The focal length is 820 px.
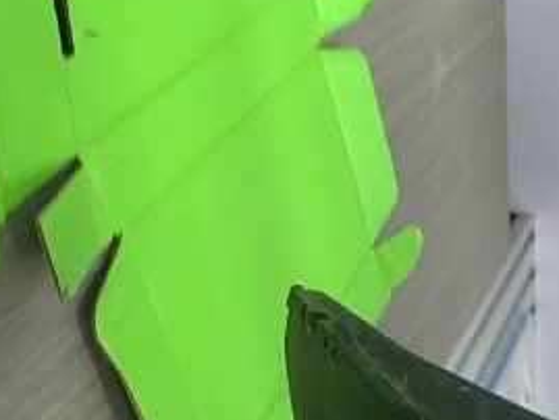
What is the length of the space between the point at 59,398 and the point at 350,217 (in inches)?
5.65

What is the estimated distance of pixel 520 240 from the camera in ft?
1.895

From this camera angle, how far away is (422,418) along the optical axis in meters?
0.090

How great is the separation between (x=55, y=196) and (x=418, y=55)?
23.9 centimetres

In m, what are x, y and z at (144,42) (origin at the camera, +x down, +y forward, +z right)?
(-0.039, 0.187, -0.031)

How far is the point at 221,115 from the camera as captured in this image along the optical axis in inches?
8.80

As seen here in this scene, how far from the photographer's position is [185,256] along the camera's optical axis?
0.212 meters

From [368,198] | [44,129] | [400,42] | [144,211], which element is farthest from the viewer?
[400,42]

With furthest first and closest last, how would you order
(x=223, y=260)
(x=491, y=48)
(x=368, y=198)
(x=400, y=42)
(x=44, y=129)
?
(x=491, y=48) > (x=400, y=42) > (x=368, y=198) > (x=223, y=260) > (x=44, y=129)

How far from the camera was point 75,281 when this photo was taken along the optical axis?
175mm

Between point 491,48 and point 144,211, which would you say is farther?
point 491,48

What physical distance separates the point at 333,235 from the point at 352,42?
0.240ft

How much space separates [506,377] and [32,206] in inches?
18.14

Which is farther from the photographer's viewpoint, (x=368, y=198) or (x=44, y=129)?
(x=368, y=198)

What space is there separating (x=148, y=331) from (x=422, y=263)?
0.223 m

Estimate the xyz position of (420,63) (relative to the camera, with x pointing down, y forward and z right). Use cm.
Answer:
(-6.5, 37.4, 6.1)

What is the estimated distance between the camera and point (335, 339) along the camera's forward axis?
0.389 feet

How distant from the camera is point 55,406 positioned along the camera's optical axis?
0.575 ft

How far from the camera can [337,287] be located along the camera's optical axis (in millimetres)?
286

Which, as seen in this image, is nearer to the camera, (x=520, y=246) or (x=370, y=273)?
(x=370, y=273)

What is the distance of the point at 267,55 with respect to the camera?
24.4 cm

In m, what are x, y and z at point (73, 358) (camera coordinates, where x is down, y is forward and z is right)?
(0.034, 0.180, -0.046)

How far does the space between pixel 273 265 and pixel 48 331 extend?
92 mm
